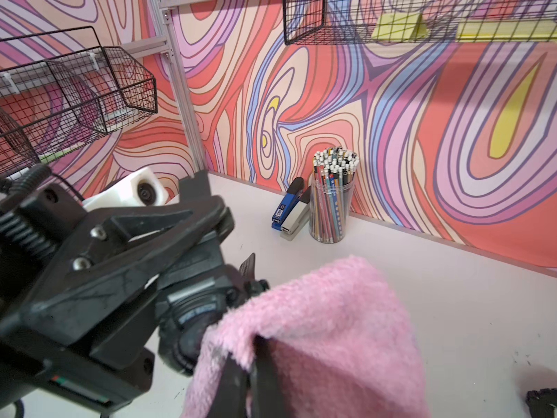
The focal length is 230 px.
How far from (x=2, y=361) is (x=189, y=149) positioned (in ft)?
2.511

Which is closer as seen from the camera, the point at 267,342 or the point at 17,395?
the point at 267,342

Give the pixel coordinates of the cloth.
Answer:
(322, 325)

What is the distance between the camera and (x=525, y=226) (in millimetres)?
499

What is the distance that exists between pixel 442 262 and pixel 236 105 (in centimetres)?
60.1

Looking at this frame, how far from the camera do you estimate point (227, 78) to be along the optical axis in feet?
2.024

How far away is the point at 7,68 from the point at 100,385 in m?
0.547

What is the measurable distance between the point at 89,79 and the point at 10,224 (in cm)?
53.7

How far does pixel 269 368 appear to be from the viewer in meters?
0.067

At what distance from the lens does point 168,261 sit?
102mm

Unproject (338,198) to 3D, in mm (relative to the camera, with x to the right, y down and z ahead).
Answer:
(116, -19, 481)

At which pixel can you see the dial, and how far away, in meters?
(189, 331), 0.096 meters

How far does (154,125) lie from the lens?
650 millimetres

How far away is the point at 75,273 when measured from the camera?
8.9 cm

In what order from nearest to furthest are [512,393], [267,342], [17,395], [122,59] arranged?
[267,342], [17,395], [512,393], [122,59]

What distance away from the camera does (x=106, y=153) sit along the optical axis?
554mm

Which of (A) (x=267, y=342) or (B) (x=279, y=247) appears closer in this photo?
(A) (x=267, y=342)

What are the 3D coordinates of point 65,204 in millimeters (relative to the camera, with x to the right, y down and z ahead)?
(-119, -2, 118)

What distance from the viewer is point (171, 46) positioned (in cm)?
61.3
